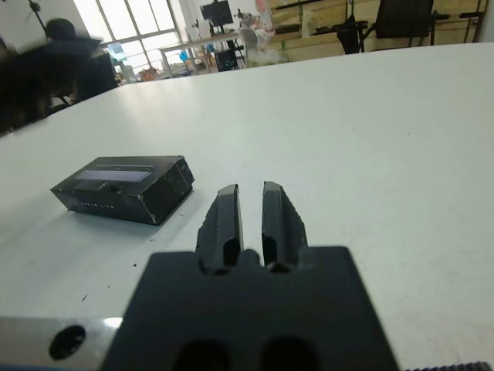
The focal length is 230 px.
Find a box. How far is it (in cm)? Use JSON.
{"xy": [140, 189], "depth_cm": 16.6}
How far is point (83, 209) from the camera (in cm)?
20.5
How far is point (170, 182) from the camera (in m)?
0.182
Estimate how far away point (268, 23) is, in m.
2.712
